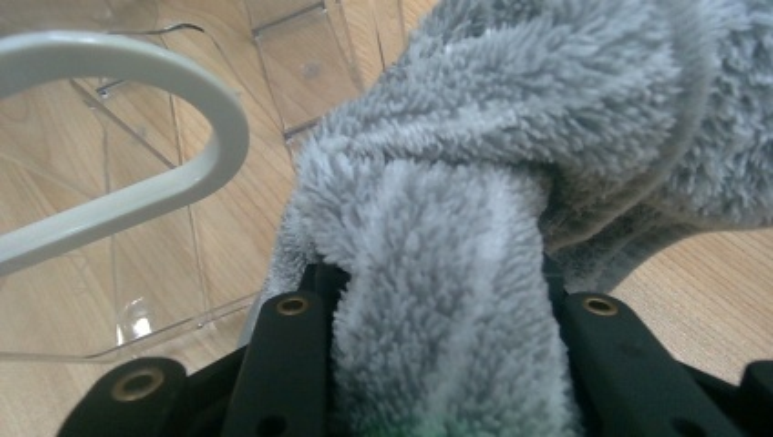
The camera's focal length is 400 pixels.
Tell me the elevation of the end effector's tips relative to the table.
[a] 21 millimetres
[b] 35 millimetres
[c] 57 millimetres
c
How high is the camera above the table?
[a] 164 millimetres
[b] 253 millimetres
a
